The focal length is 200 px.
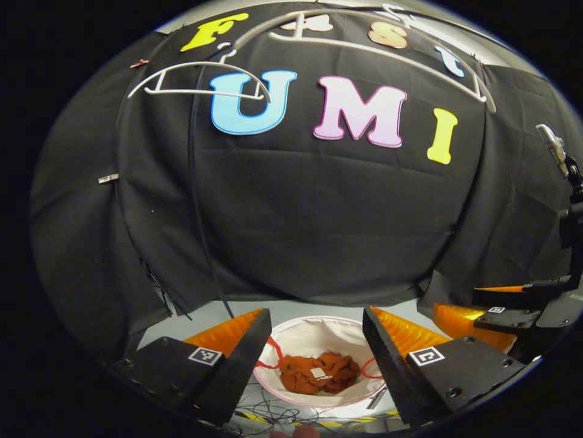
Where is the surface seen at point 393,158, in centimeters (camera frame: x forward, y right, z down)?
(62.8, 37.6, -26.5)

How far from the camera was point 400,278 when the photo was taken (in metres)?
0.94

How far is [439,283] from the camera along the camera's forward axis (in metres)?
0.86

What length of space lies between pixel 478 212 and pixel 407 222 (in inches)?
19.58

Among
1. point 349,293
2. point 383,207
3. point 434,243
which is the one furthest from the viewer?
point 349,293

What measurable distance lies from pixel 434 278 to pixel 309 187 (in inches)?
38.67

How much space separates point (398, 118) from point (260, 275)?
998 mm

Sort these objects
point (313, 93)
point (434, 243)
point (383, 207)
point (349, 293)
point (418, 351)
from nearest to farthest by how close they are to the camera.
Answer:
point (418, 351)
point (313, 93)
point (383, 207)
point (434, 243)
point (349, 293)

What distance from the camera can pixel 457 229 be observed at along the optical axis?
808 millimetres

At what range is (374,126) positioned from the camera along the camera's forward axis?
58.7cm

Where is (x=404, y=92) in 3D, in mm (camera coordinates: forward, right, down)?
(509, 415, -577)

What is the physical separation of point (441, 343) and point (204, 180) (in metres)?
0.78

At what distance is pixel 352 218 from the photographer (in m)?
0.75

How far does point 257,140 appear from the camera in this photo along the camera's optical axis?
609 mm

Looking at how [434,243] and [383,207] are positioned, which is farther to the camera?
[434,243]

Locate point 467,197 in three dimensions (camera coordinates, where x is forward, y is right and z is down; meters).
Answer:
(0.714, 0.932, -0.143)

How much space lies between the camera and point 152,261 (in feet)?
2.87

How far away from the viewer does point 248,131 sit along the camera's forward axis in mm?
597

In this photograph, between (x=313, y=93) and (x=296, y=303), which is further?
(x=296, y=303)

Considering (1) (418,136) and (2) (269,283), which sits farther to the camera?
(2) (269,283)

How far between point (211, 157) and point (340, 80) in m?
0.57

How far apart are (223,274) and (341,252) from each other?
60.2 centimetres

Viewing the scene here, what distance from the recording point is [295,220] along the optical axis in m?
0.75
